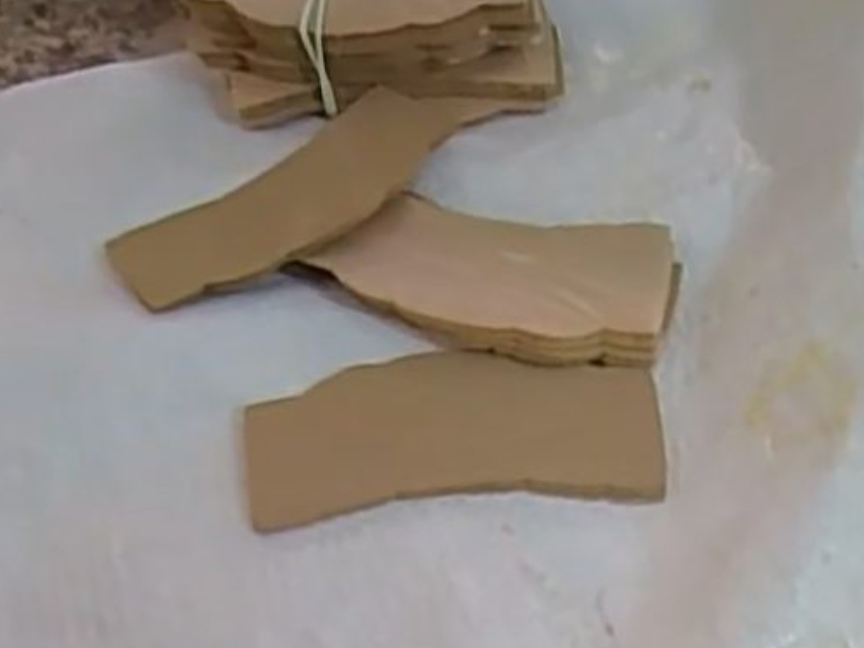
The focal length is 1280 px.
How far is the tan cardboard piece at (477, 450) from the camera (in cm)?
35.5
